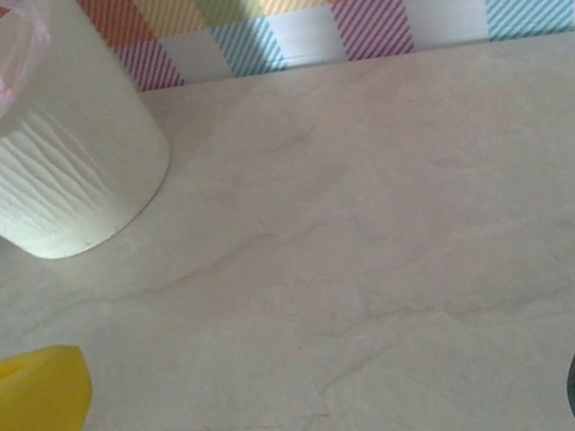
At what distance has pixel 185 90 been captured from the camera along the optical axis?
2.359 feet

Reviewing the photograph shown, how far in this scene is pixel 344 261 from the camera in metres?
0.429

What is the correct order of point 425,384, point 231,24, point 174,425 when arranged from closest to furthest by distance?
point 425,384 → point 174,425 → point 231,24

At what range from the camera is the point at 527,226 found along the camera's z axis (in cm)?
37.9

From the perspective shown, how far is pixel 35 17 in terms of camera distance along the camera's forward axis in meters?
0.407

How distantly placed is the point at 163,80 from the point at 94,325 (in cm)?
39.9

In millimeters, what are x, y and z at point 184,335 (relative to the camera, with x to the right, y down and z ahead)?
(-92, 107, 449)

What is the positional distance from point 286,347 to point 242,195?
7.48 inches

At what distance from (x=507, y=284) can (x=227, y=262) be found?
0.255m

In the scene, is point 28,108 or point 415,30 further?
point 415,30

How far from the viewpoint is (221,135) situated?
24.20 inches

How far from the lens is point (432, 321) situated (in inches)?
14.38

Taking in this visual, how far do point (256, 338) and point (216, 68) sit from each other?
42.6cm

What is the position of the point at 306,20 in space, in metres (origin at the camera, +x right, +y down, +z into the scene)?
(0.024, -0.243, 0.590)

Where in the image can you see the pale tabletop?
[401,235]

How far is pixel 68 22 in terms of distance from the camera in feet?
1.515

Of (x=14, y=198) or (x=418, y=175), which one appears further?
(x=14, y=198)

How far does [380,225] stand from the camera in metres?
0.437

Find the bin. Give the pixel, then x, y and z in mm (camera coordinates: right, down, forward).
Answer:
(57,161), at (-224, -54, 485)
